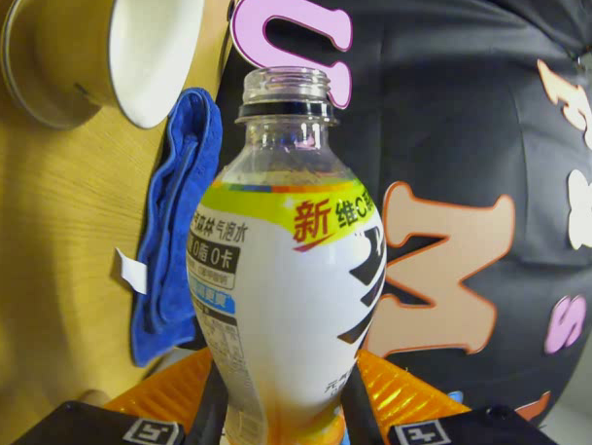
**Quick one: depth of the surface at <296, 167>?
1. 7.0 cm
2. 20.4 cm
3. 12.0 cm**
1.

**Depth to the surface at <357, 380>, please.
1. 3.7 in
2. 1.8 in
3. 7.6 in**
1.

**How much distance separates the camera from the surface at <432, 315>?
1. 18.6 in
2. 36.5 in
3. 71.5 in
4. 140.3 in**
1.

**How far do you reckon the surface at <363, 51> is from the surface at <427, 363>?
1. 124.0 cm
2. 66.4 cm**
2.

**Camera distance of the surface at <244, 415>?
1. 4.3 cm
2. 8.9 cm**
2.

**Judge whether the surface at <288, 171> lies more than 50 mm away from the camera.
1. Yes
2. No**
1.

